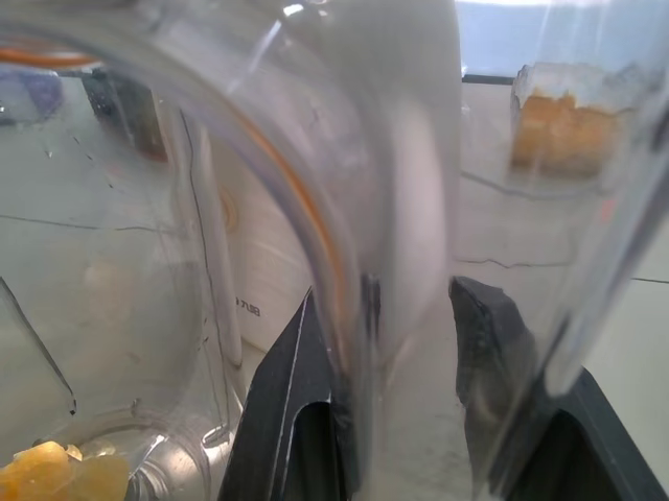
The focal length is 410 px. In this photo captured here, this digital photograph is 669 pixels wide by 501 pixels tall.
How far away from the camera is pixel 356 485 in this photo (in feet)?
0.226

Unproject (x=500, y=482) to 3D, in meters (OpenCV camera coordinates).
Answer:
(0.030, 0.041, 0.071)

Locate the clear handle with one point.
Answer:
[417,210]

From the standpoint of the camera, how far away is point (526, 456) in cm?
6.5

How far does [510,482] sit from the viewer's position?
0.225 ft

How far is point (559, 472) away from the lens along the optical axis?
0.060 meters

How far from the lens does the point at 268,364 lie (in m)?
0.066

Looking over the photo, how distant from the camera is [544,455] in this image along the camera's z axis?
0.062m

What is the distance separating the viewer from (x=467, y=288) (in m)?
0.090

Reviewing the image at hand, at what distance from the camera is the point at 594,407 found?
6.2 cm

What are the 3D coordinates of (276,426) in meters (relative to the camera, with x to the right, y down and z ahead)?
(-0.007, 0.025, 0.056)
